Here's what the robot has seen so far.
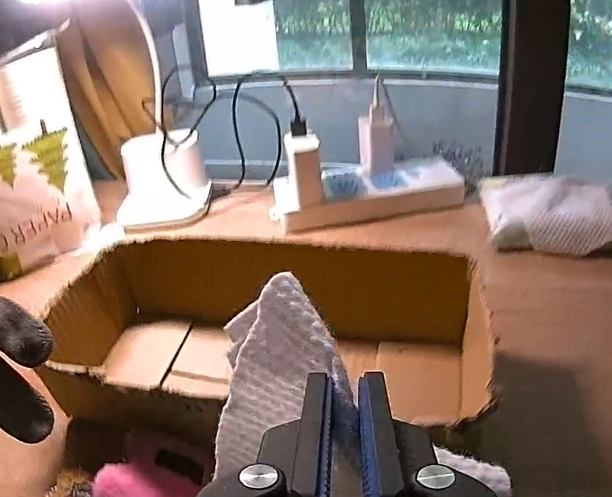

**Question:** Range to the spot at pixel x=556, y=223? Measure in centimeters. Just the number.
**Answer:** 37

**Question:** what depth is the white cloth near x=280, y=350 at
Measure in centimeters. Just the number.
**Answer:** 13

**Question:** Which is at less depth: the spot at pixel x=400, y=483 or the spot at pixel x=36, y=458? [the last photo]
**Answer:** spot at pixel x=400, y=483

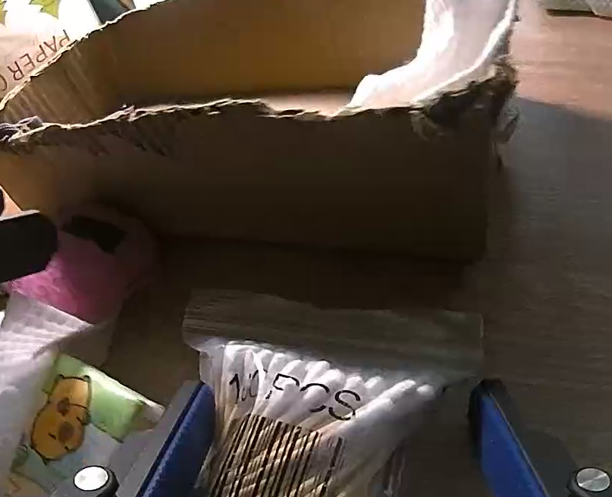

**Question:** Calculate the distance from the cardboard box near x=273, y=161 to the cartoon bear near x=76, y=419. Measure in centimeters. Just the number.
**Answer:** 10

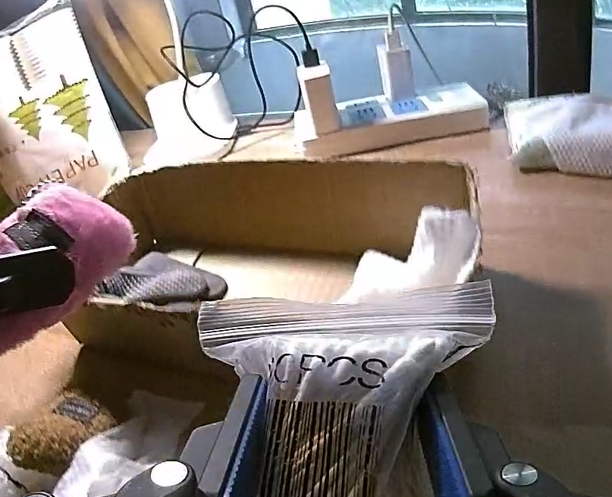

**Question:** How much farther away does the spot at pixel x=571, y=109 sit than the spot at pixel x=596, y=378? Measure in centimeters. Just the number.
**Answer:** 15

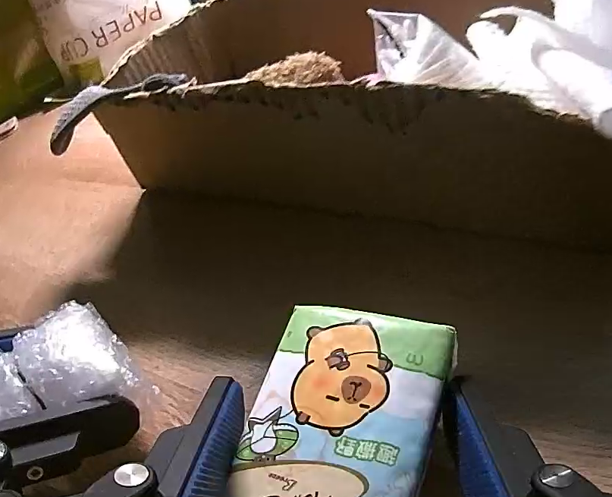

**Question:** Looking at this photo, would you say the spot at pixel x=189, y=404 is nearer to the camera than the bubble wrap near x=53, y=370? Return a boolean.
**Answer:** false

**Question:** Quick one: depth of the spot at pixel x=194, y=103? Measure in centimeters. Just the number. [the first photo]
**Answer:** 53

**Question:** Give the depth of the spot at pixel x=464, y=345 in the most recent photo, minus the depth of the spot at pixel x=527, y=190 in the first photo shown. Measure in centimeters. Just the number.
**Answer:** -27

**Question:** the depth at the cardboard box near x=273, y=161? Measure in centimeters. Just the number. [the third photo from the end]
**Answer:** 14

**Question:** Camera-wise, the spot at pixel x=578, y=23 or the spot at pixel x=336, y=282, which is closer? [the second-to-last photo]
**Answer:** spot at pixel x=336, y=282

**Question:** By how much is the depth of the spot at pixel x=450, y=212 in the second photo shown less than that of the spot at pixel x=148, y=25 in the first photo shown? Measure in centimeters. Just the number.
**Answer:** 30

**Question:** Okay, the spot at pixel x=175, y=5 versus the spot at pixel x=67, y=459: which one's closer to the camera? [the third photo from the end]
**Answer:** spot at pixel x=67, y=459

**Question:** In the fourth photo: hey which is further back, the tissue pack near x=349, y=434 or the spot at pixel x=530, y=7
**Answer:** spot at pixel x=530, y=7

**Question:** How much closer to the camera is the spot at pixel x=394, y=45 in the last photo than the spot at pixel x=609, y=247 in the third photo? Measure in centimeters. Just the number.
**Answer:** 7

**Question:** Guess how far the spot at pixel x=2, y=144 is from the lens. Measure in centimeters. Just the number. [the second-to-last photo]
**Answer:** 40

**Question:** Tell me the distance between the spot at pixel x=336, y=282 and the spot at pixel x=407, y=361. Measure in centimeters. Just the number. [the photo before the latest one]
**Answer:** 19

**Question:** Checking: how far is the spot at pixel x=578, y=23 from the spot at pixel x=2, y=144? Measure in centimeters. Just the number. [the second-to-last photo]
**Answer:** 62

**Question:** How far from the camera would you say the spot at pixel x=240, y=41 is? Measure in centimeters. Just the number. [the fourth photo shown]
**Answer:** 29

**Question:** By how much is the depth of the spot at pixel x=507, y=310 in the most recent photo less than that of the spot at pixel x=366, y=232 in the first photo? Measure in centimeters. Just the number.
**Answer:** 29

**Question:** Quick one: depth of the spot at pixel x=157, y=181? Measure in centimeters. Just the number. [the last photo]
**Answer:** 24

